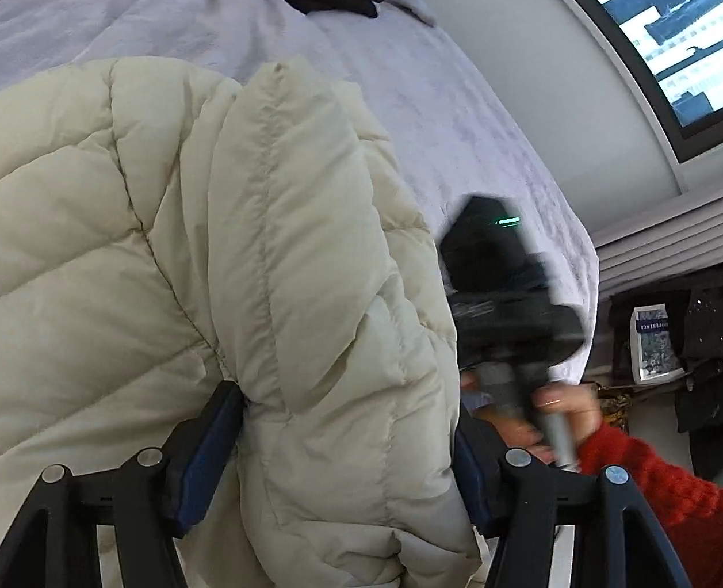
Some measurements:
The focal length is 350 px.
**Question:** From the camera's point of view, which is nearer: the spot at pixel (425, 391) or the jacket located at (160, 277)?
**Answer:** The spot at pixel (425, 391)

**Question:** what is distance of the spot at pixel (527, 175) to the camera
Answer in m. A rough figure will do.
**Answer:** 0.53 m

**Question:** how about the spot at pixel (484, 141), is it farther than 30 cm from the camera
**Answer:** Yes

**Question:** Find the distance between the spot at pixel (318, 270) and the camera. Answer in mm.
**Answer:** 86 mm

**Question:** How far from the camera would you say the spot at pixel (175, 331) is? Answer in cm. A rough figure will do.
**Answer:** 11 cm

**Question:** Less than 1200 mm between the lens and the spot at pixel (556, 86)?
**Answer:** Yes

